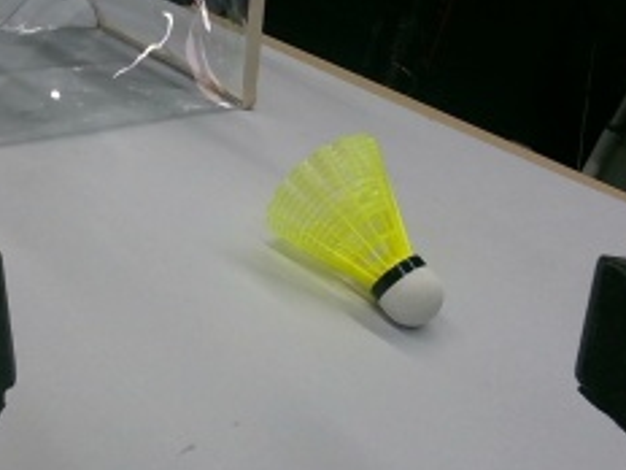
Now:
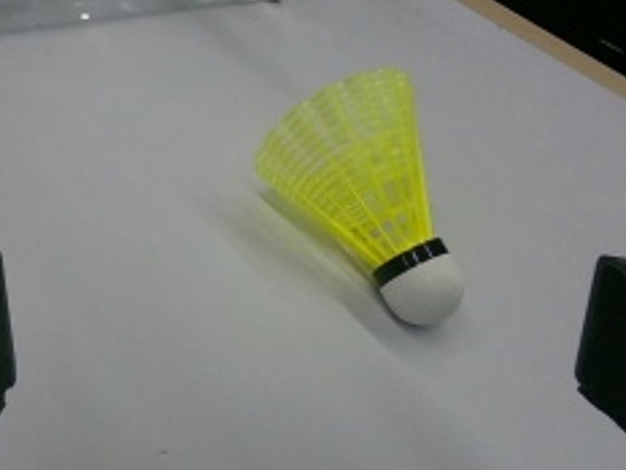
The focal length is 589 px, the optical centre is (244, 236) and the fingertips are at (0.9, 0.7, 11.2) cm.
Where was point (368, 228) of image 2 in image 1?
[363, 253]
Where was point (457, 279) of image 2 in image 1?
[437, 283]
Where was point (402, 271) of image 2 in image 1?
[393, 283]
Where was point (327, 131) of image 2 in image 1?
[324, 181]
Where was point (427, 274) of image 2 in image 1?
[413, 280]
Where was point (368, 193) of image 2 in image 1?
[360, 225]
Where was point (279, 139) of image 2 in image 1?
[286, 191]
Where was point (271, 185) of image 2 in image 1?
[279, 234]
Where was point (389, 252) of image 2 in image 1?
[382, 269]
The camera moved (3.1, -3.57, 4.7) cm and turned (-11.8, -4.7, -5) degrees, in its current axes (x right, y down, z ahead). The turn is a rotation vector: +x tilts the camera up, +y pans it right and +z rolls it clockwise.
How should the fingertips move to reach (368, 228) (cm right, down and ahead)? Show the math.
Match in image 1: (363, 253)
Lens distortion: small
With the camera's turn undone = (363, 253) rotated by (11.8, 4.7, 5) degrees = (420, 143)
Shift in y = 143 - 228 = -85 px
Pixels from centre = 143 - 236 = -93 px
Depth = (focal length × move down - pixels from centre × move ahead) / shift = (589 × (-3.57) - (-93) × 4.7) / (-85) = (-2102.73 - (-437.1)) / (-85) = -1665.63 / (-85) = 19.6 cm
Right of the camera = (x - centre x) × depth / focal length = (368 - 244) × 19.6 / 589 = 4.1 cm
Down from the camera = (y - centre y) × depth / focal length = (228 - 236) × 19.6 / 589 = -0.3 cm
Offset = (right, down, depth) - fingertips = (4.1, -0.3, 19.6) - (0.9, 0.7, 11.2) = (3.2, -1.0, 8.4) cm
Between the fingers? no
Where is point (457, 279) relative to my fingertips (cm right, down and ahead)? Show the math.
Match in image 1: (437, 283)
Lens distortion: small
With the camera's turn undone = (437, 283) rotated by (11.8, 4.7, 5) degrees = (493, 180)
Shift in y = 180 - 279 = -99 px
Pixels from centre = 180 - 236 = -56 px
Depth = (focal length × move down - pixels from centre × move ahead) / shift = (589 × (-3.57) - (-56) × 4.7) / (-99) = (-2102.73 - (-263.2)) / (-99) = -1839.53 / (-99) = 18.6 cm
Right of the camera = (x - centre x) × depth / focal length = (457 - 244) × 18.6 / 589 = 6.7 cm
Down from the camera = (y - centre y) × depth / focal length = (279 - 236) × 18.6 / 589 = 1.4 cm
Offset = (right, down, depth) - fingertips = (6.7, 1.4, 18.6) - (0.9, 0.7, 11.2) = (5.8, 0.7, 7.4) cm
Between the fingers? no
